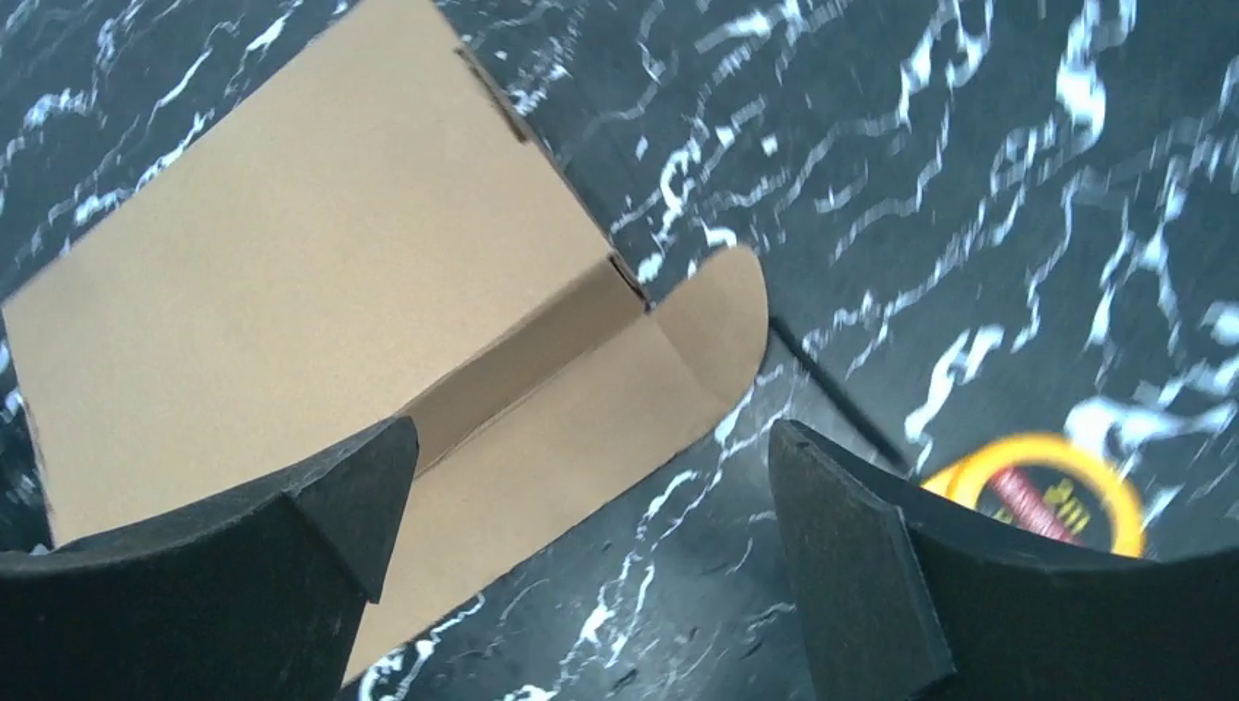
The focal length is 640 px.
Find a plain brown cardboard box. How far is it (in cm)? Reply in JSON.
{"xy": [358, 270], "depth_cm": 25.0}
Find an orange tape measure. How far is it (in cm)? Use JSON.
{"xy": [986, 473], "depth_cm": 21.7}
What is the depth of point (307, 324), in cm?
25.1
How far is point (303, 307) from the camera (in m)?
0.254
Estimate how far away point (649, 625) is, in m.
0.250
